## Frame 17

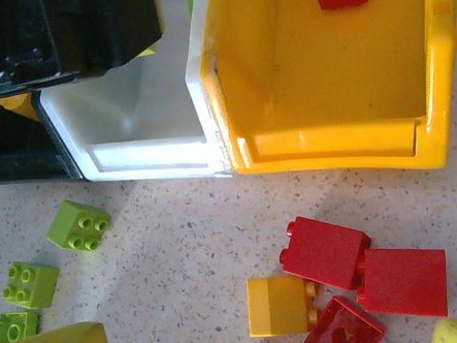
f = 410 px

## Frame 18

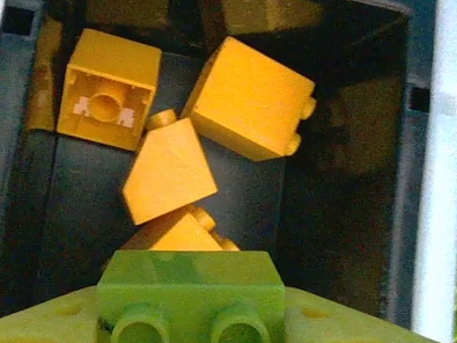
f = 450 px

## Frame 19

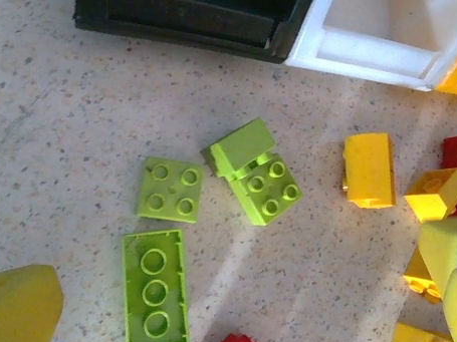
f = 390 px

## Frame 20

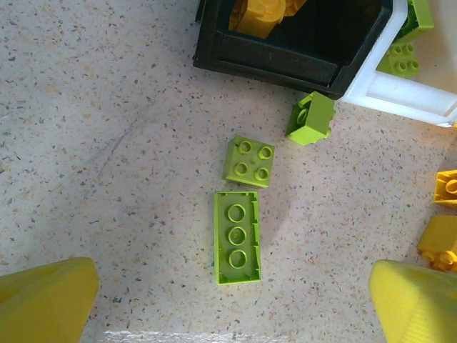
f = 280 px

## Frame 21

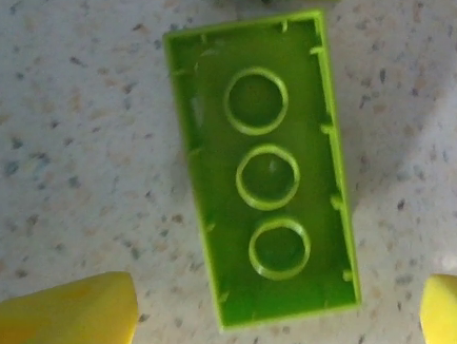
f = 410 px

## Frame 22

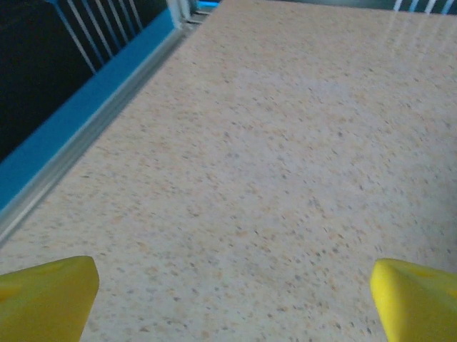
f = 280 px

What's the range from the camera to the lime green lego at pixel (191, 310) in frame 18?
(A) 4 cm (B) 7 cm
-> B
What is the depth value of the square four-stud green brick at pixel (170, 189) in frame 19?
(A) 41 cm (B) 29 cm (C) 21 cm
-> C
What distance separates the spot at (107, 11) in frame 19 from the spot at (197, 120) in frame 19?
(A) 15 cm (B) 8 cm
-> B
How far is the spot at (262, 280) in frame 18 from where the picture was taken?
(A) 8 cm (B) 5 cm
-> A
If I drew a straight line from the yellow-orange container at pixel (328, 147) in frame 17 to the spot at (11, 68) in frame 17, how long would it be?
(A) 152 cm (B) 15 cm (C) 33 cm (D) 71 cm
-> B
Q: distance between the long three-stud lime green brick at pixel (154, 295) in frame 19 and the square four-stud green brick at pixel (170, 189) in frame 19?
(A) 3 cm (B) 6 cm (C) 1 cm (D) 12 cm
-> B
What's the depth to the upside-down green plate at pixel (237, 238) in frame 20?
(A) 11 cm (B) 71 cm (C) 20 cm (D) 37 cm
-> C
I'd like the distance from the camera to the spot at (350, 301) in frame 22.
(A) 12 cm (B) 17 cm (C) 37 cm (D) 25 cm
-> B
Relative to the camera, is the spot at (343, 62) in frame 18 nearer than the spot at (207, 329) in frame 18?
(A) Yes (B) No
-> B
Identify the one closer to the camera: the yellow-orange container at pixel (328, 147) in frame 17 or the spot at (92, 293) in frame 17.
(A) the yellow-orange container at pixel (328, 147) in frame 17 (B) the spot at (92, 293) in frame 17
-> A
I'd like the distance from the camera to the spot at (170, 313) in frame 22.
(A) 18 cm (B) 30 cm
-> A
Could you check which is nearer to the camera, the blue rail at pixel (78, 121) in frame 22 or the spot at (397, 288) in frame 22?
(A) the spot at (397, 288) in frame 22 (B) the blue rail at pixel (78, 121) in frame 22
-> A
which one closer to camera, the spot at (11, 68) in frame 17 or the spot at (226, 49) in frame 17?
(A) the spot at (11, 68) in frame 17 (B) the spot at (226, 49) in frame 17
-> A
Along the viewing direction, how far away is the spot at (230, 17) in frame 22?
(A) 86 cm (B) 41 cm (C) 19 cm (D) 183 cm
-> B
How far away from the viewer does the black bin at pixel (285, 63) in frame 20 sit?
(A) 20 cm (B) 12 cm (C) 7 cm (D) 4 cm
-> A
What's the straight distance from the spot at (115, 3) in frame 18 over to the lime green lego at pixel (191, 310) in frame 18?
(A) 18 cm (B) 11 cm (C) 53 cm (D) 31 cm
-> B
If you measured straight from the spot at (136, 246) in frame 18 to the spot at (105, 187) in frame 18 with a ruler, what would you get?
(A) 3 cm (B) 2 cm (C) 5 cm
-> A
